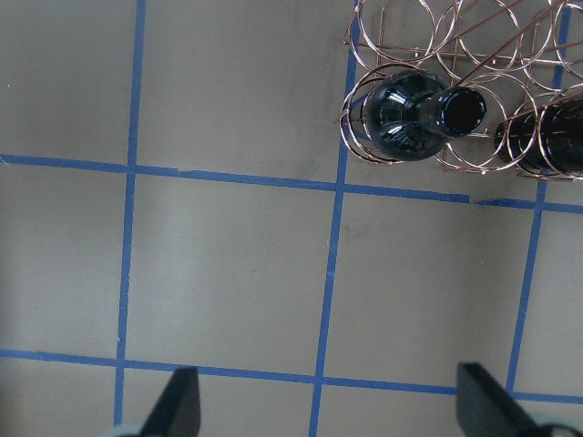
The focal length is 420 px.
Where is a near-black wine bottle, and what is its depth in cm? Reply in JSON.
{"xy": [412, 109], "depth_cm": 29.5}
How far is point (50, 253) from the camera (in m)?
0.505
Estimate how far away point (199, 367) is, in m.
0.522
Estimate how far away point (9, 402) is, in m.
0.526
